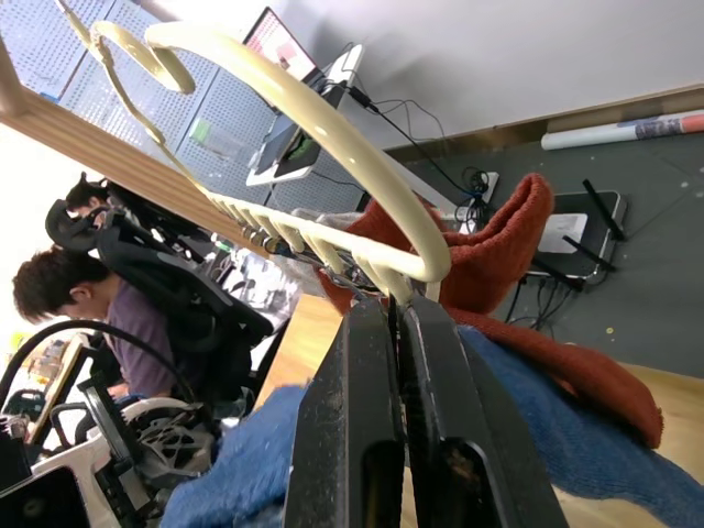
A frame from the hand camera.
By what amount is the point at x=257, y=161 deeper than the point at x=633, y=102? -> That's about 329 millimeters.
Tell me the distance from the camera to the point at x=585, y=235. -> That's 1063 millimeters.
Given 700 millimeters, is the point at x=87, y=228 nearer the camera than that? -> No.
